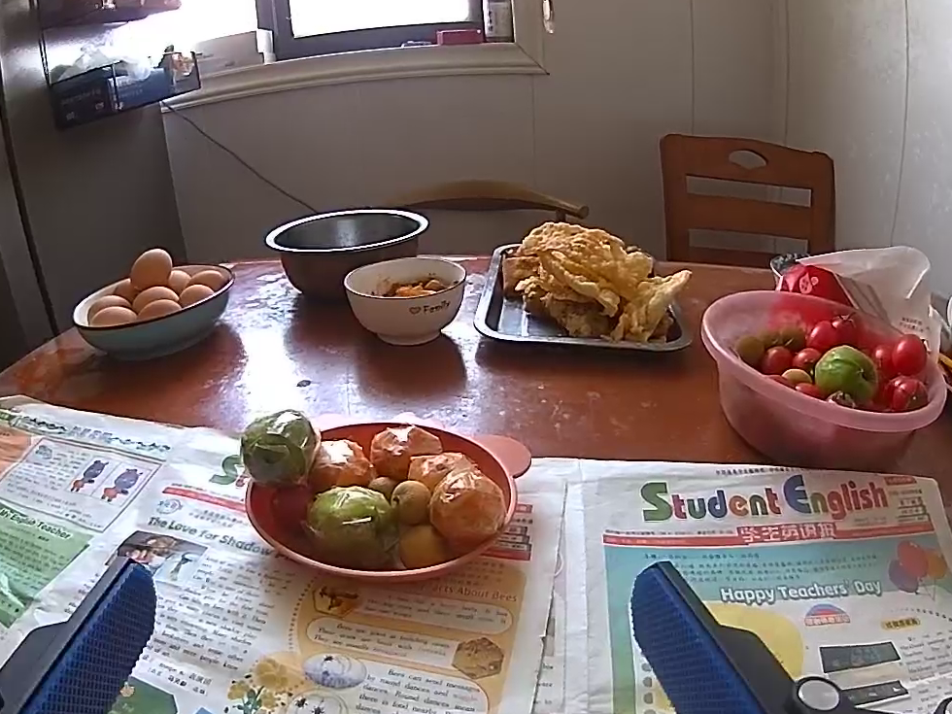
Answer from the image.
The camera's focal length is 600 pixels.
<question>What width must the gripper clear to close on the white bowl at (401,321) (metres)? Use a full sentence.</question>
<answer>To fit around the white bowl at (401,321), the fingers should spread 0.101 metres.</answer>
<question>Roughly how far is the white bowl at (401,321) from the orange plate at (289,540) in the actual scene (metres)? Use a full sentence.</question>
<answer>The distance of the white bowl at (401,321) from the orange plate at (289,540) is about 0.258 metres.</answer>
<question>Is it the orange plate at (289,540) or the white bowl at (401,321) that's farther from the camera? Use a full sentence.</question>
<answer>Between the orange plate at (289,540) and the white bowl at (401,321), the greater distance from the camera belongs to the white bowl.</answer>
